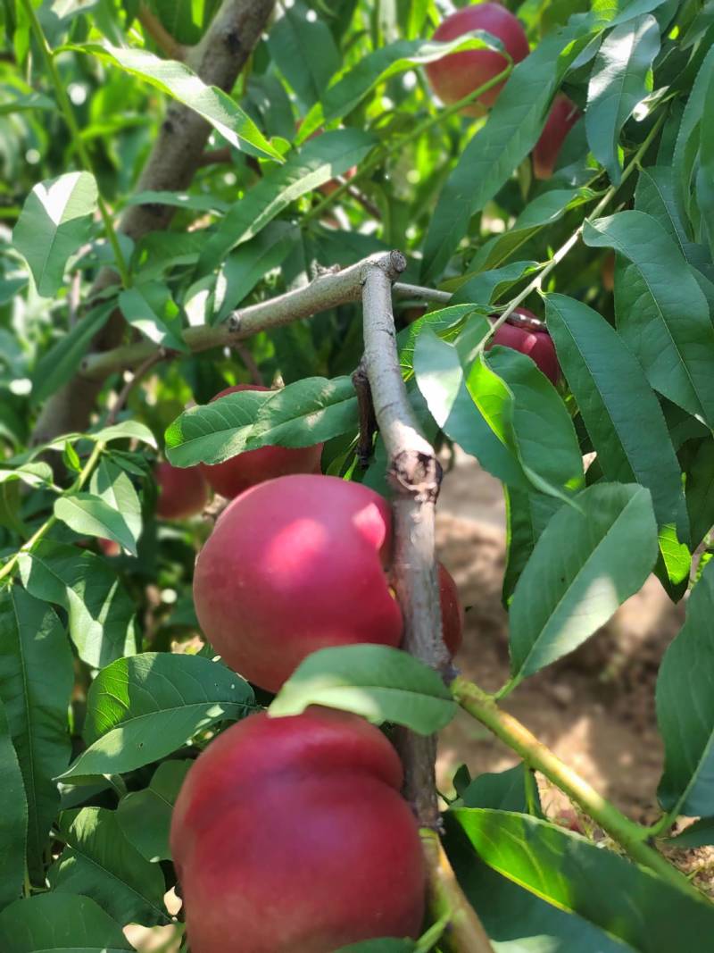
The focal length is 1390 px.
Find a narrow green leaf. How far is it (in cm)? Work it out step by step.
Location: (500, 143)
Edges: (424, 279), (584, 23)
Size in the image = sqrt((584 - 424)**2 + (279 - 23)**2) = 302 px
Physical size ~ 13.6 cm
Distance from the camera = focal length * physical size / size in the image = 1390 * 13.6 / 302 = 62.6 cm
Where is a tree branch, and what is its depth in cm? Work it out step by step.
Location: (410, 518)
Edges: (381, 256), (433, 823)
Size in the image = sqrt((433 - 381)**2 + (823 - 256)**2) = 569 px
Physical size ~ 17.8 cm
Distance from the camera = focal length * physical size / size in the image = 1390 * 17.8 / 569 = 43.5 cm
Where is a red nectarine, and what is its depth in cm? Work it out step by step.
Location: (259, 460)
Edges: (202, 471), (322, 449)
Size in the image = sqrt((322 - 202)**2 + (471 - 449)**2) = 122 px
Physical size ~ 5.2 cm
Distance from the camera = focal length * physical size / size in the image = 1390 * 5.2 / 122 = 59.2 cm
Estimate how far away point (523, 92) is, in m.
0.624
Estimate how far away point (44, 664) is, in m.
0.563
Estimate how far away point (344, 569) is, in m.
0.418
